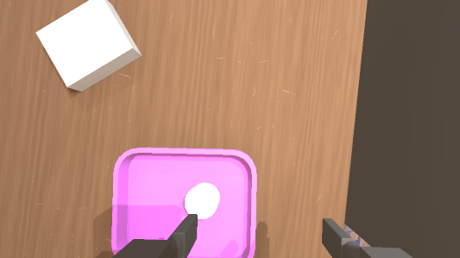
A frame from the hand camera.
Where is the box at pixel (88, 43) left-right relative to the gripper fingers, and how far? Roughly 10.3 inches left.
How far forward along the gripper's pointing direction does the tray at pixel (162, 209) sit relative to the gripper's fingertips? Around 7.1 inches forward.
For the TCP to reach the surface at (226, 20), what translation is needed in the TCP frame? 1.8 inches left, 10.8 inches up and 7.3 inches forward to reach the surface at (226, 20).
